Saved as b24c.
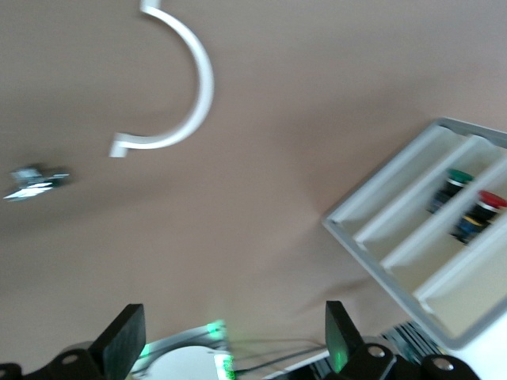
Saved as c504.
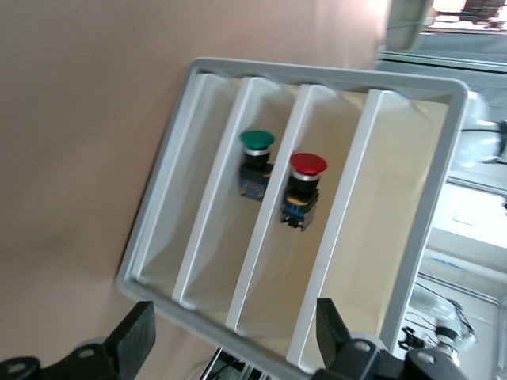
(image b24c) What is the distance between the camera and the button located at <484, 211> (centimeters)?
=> Roughly 42.5 cm.
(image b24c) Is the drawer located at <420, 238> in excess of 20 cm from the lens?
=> yes
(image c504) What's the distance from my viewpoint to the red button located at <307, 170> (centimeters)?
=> 30.6 cm.
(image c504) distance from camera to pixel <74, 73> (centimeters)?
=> Roughly 25.4 cm.
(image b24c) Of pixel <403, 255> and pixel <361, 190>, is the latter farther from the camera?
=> yes
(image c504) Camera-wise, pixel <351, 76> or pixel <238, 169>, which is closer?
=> Closer: pixel <351, 76>
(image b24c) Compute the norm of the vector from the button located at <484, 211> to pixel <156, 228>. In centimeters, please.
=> approx 47.4 cm
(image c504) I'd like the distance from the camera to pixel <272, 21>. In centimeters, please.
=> That's 50.0 cm.
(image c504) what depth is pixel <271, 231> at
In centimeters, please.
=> Maybe 31.1 cm.
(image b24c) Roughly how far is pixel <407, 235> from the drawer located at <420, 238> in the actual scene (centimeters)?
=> That's roughly 8.4 cm.
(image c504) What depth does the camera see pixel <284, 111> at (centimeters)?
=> About 37.9 cm.
